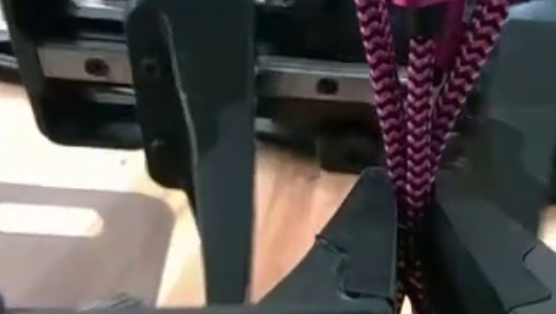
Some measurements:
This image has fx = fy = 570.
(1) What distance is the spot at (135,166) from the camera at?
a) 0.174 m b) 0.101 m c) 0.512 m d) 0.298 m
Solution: c
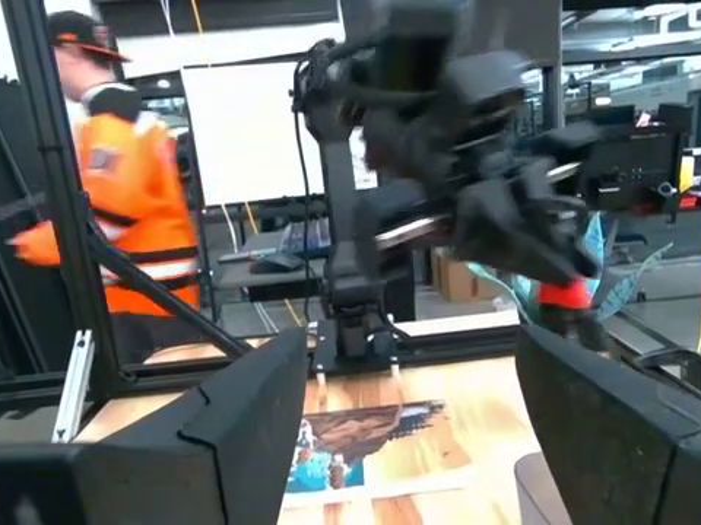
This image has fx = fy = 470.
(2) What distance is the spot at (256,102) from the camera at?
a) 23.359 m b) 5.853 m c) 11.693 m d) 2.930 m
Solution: d
